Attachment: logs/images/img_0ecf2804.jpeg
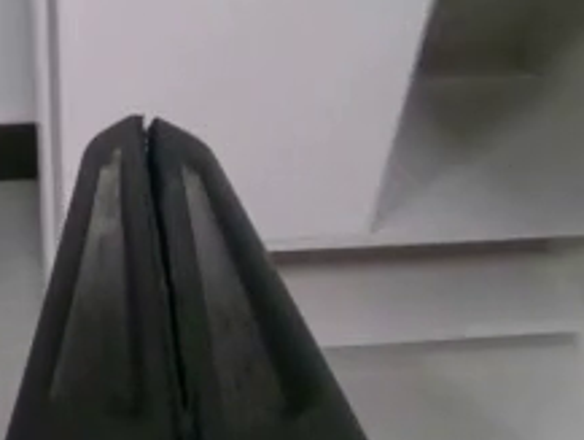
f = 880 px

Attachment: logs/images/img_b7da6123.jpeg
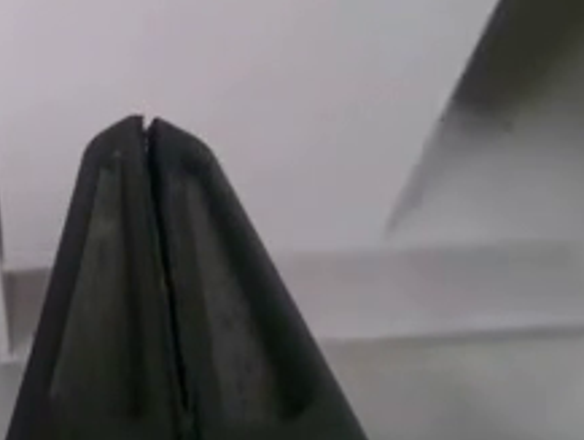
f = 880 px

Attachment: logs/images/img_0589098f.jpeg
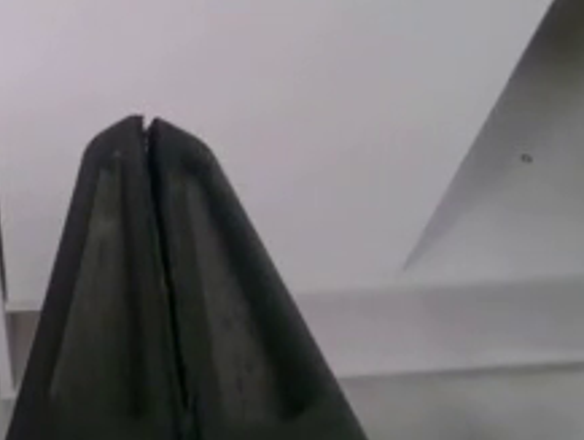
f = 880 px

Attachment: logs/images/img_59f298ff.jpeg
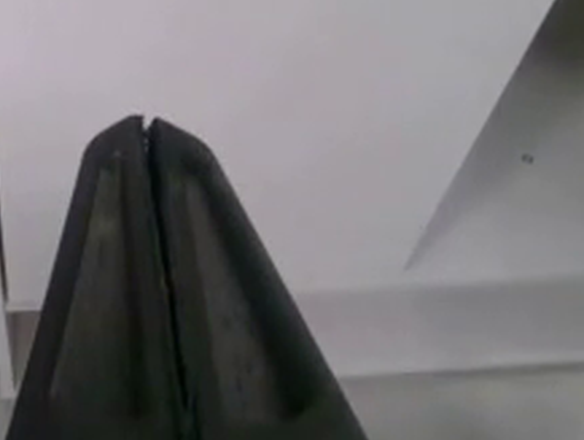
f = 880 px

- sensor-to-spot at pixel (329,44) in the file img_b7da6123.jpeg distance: 0.44 meters
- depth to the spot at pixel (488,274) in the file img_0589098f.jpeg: 0.60 meters
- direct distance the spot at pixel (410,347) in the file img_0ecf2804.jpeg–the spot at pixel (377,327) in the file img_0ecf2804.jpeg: 0.04 meters
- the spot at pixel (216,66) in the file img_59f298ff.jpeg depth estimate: 0.39 meters
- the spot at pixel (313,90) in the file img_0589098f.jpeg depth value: 0.42 meters
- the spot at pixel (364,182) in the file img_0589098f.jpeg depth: 0.49 meters
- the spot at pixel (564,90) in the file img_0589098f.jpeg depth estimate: 0.69 meters
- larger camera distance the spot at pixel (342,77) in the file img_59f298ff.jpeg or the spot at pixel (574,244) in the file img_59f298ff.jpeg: The spot at pixel (574,244) in the file img_59f298ff.jpeg
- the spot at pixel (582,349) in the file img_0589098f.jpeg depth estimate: 0.72 meters
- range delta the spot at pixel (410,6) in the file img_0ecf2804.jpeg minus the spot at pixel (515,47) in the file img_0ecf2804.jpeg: -0.34 meters
